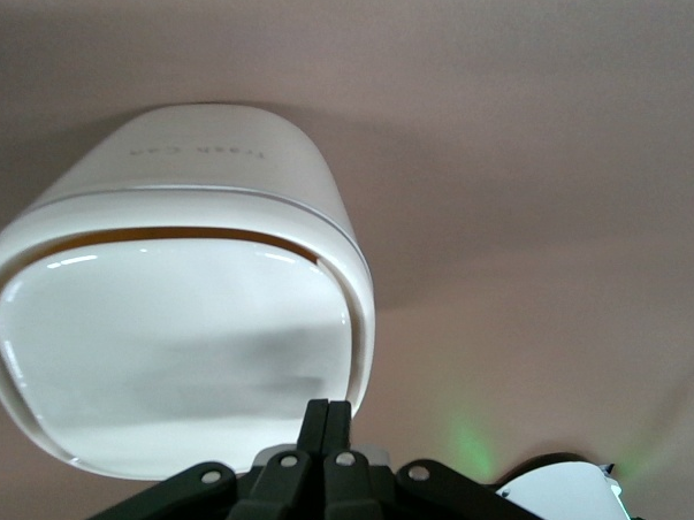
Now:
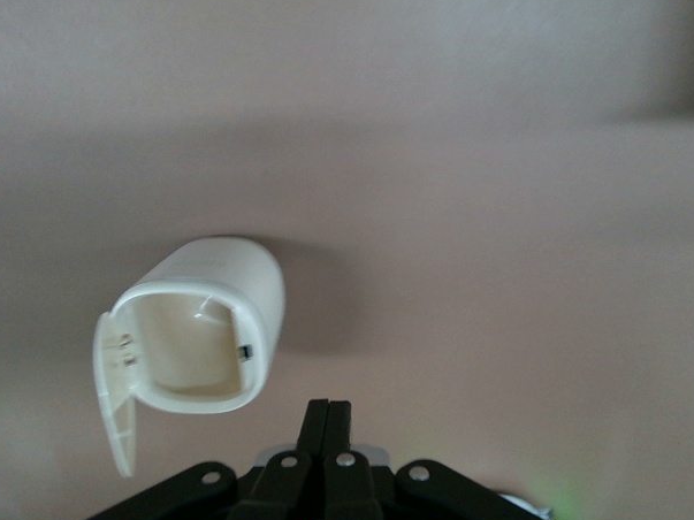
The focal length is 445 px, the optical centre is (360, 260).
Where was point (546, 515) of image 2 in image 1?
[604, 471]
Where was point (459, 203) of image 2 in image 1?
[656, 48]
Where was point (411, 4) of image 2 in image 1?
out of view
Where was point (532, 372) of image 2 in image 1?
[655, 316]
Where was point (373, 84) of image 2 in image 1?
out of view
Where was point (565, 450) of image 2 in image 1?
[655, 403]
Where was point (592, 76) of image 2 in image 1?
out of view
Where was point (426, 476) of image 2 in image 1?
on the gripper
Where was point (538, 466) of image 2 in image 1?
[618, 424]
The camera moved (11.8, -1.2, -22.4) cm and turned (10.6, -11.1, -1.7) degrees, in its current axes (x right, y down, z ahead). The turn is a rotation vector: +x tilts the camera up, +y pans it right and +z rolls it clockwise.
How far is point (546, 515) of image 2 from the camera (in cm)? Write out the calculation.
Match in image 1: (604, 471)
Lens distortion: small
Without the rotation = (604, 471) rotated by (-10.6, 11.1, 1.7) degrees = (766, 639)
Disparity in x = 766 - 546 = 220 px
Pixels from centre = 766 - 360 = 406 px
Depth = (focal length * move right - pixels from centre * move ahead) / disparity = (445 * 11.8 - 406 * (-22.4)) / 220 = (5251 - (-9094.4)) / 220 = 14345.4 / 220 = 65.2 cm
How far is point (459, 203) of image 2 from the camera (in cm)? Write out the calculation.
Match in image 1: (656, 48)
Lens distortion: small
Without the rotation = (656, 48) rotated by (-10.6, 11.1, 1.7) degrees = (777, 127)
Disparity in x = 777 - 459 = 318 px
Pixels from centre = 777 - 360 = 417 px
Depth = (focal length * move right - pixels from centre * move ahead) / disparity = (445 * 11.8 - 417 * (-22.4)) / 318 = (5251 - (-9340.8)) / 318 = 14591.8 / 318 = 45.9 cm
